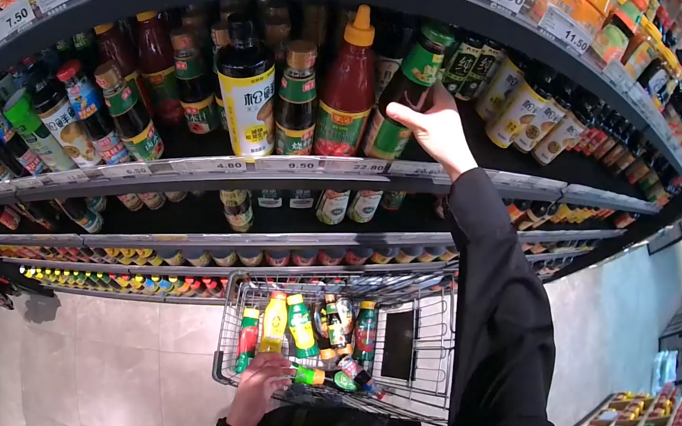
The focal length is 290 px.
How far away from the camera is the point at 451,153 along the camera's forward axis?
0.331m

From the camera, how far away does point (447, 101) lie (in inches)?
12.80

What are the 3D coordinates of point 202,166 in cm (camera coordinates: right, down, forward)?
(-19.7, -6.9, 38.2)

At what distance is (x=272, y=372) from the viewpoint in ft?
1.384

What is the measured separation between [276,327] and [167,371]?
0.811m

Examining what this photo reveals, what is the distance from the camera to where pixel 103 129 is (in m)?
0.290

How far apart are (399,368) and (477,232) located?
666 millimetres

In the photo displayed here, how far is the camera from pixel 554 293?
1586 millimetres

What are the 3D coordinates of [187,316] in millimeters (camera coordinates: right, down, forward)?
(-794, 538, 1291)

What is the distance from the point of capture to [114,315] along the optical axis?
1.166 meters

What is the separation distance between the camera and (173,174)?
1.297 ft

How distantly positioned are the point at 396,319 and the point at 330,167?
2.104 ft

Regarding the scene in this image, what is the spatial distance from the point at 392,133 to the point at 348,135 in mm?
61

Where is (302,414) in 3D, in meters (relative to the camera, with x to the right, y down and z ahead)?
(-0.068, 0.415, 0.492)

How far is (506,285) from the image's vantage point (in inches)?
11.60

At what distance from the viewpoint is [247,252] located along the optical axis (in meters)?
0.878

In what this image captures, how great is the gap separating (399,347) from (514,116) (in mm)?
723

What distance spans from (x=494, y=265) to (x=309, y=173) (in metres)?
0.288
